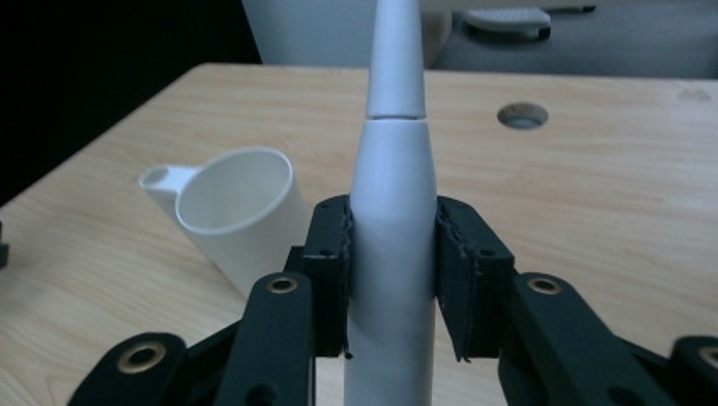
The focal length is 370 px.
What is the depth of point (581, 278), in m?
0.246
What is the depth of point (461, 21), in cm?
190.8
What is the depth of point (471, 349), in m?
0.079
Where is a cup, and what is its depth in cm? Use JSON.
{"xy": [237, 212], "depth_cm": 26.5}
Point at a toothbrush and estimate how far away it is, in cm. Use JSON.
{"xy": [392, 220], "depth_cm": 9.0}
